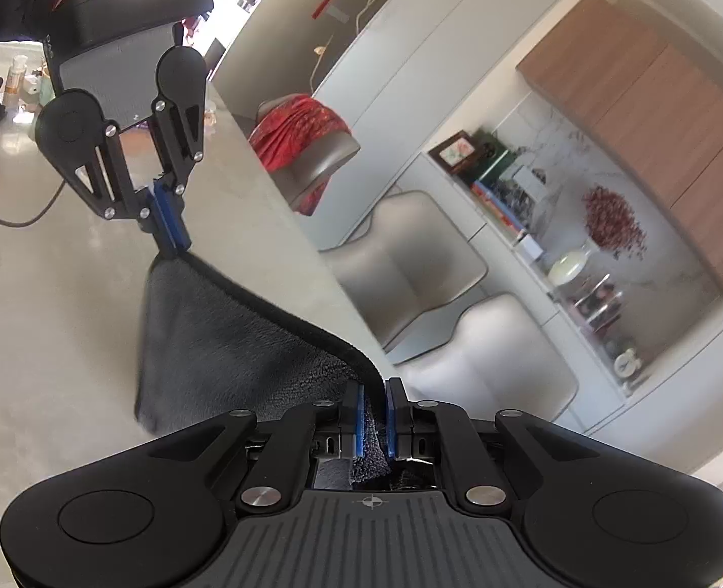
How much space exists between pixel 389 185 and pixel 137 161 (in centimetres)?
112.8

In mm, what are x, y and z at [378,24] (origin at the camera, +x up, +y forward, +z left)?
(1362, 1581, -73)

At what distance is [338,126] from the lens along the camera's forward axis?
1323mm

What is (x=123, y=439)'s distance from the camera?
0.351 metres

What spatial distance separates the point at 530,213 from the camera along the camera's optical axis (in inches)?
62.01

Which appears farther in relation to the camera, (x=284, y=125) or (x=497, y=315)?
(x=284, y=125)

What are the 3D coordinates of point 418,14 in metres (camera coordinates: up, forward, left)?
(1.329, 1.443, -0.259)

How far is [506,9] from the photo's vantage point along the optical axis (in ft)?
3.924

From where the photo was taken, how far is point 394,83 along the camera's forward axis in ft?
5.131

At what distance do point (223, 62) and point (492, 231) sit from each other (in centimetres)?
273.2

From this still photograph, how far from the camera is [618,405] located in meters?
1.062

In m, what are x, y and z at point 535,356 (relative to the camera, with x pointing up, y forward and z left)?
(-0.197, 1.106, -0.548)

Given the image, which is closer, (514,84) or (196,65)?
(196,65)

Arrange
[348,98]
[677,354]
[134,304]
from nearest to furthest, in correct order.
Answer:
[134,304] < [677,354] < [348,98]

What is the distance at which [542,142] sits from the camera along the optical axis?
4.946 feet

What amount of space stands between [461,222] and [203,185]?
0.980m

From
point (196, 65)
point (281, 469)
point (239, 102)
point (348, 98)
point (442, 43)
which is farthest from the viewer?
point (239, 102)

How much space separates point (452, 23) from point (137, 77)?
1.669 metres

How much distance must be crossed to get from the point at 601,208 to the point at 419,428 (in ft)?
4.643

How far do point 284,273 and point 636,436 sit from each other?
1.263m

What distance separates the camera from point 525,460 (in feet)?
0.220

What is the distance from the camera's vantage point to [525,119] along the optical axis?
1.544 metres
